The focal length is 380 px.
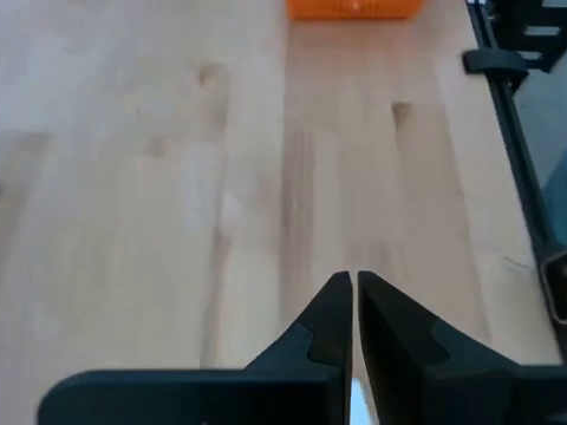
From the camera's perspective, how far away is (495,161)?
0.969ft

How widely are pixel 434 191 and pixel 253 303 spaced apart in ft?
0.519

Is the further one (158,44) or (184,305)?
(158,44)

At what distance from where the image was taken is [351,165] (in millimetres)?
298

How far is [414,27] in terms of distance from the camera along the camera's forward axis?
0.366 metres

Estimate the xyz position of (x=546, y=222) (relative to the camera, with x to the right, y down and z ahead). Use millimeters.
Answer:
(199, 8, 271)

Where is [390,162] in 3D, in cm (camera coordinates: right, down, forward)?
(8.5, -4.0, 29.8)

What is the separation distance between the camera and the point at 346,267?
0.262m

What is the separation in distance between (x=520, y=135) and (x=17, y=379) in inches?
15.81

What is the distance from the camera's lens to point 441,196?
0.283 m

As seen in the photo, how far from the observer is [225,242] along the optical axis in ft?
0.898

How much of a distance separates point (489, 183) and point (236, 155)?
20.0cm

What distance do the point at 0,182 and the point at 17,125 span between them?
54mm

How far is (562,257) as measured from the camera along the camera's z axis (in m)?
0.227

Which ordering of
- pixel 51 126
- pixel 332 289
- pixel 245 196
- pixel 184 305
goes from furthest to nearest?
1. pixel 51 126
2. pixel 245 196
3. pixel 184 305
4. pixel 332 289

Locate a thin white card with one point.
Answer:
[356, 405]

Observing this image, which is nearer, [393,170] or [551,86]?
[393,170]

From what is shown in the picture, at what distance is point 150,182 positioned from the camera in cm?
29.8
